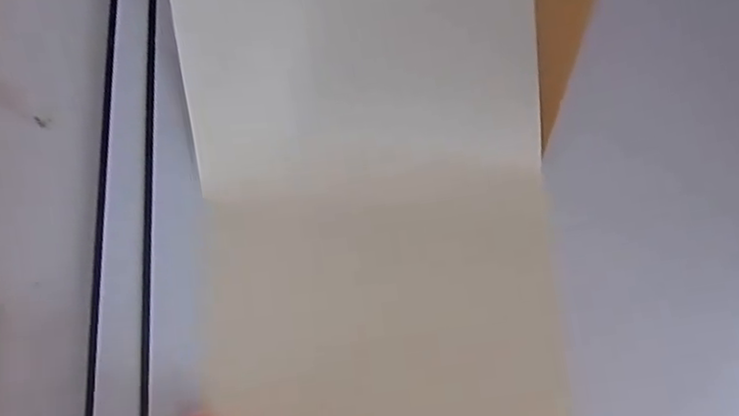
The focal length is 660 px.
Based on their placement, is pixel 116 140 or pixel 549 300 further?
pixel 116 140

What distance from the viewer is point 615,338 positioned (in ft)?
0.976

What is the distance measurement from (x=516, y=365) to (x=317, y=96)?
157 mm

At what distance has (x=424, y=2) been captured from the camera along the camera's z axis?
0.292 m

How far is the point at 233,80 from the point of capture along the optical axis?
0.310 metres

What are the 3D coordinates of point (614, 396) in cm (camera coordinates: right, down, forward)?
(11.2, 8.5, 28.9)

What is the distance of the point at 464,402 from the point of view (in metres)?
0.303

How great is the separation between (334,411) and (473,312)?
0.261 feet

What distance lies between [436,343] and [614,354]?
83mm

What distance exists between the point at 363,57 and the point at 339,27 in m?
0.017

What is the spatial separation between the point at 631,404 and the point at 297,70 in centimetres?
21.5

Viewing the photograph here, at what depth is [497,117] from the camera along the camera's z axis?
12.14 inches

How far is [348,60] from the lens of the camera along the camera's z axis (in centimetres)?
30.7

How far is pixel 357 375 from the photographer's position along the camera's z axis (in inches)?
12.39

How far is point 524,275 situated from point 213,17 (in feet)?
0.607

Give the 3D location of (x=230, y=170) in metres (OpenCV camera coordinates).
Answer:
(-0.064, -0.018, 0.322)

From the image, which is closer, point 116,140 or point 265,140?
point 265,140

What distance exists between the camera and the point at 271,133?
1.048ft

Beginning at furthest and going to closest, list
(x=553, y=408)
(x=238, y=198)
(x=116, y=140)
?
1. (x=116, y=140)
2. (x=238, y=198)
3. (x=553, y=408)

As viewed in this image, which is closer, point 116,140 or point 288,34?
point 288,34

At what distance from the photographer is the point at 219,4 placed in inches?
11.66

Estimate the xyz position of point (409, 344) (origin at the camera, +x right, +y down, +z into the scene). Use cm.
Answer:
(2.0, 6.5, 31.7)

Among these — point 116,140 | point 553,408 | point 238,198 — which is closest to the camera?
point 553,408
